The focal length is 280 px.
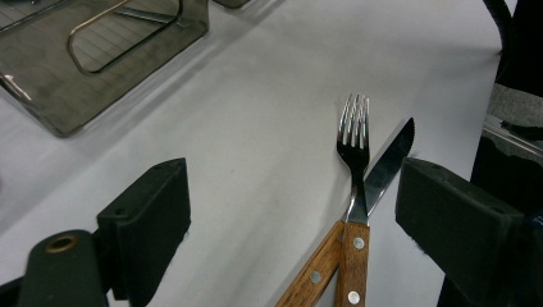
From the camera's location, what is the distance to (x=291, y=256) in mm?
161

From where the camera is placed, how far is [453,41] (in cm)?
28.1

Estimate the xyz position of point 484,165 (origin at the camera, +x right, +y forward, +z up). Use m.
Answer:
(0.221, 0.285, -0.012)

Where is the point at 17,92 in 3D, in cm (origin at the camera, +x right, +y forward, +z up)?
(-13.0, 14.1, 3.1)

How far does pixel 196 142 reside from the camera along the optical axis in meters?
0.191

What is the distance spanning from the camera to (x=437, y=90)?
0.795 feet

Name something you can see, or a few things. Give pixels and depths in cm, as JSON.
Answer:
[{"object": "fork", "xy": [354, 137], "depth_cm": 20.5}, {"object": "serrated knife", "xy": [392, 159], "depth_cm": 19.8}]

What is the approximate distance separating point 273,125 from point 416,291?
13.7 centimetres

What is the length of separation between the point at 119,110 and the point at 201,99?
5.8cm

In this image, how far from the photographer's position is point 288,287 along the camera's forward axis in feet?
0.485

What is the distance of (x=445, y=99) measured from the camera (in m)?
0.238

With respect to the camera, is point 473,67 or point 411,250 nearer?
point 411,250

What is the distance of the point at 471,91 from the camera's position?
247mm

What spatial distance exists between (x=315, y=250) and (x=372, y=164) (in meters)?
0.077

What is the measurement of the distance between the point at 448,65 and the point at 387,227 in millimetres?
182

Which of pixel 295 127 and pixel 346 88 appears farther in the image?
pixel 346 88

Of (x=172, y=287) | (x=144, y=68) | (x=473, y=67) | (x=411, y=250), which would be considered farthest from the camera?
(x=473, y=67)

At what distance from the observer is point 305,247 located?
0.538ft
